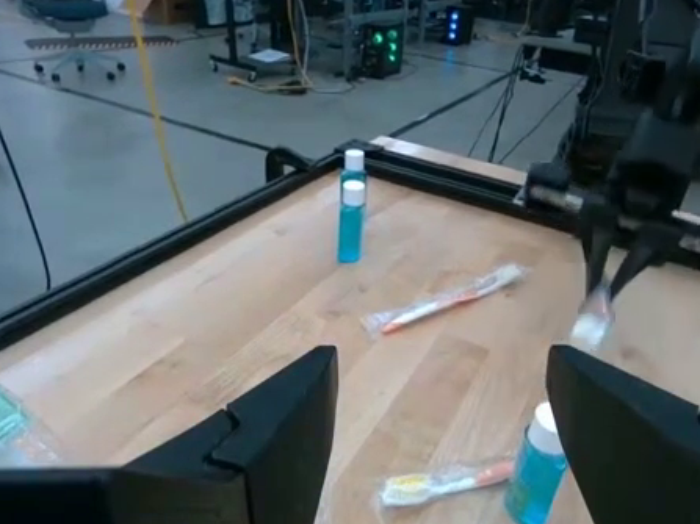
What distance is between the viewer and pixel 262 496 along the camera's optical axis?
0.065 metres

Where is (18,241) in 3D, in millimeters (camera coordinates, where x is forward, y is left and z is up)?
(2310, 1427, 86)

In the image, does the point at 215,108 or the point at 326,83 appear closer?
the point at 215,108

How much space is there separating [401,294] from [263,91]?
4357 mm

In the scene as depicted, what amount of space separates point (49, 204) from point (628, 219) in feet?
9.213

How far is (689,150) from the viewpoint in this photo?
1.121ft

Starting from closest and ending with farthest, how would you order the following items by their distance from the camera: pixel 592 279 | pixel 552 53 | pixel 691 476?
pixel 691 476
pixel 592 279
pixel 552 53

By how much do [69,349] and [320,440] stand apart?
0.429 metres

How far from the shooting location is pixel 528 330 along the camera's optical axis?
1.579 feet

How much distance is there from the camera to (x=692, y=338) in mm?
478

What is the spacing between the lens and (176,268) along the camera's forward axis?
21.96 inches

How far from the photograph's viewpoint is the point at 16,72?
4.645 meters

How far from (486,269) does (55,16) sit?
526.0 cm

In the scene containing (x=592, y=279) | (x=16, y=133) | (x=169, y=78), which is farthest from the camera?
(x=169, y=78)

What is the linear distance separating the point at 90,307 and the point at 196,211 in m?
2.196

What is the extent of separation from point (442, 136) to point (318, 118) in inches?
37.98

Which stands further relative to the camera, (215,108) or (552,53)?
(215,108)

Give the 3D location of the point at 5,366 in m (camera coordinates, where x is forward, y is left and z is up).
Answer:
(0.430, 0.277, -0.085)

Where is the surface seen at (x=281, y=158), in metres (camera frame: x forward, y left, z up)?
(0.769, 0.100, 0.153)

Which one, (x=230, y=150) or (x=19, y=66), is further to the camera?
(x=19, y=66)

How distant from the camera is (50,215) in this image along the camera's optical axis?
252.5cm

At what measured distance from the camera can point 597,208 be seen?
39.2 cm

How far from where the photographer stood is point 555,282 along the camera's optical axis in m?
0.557
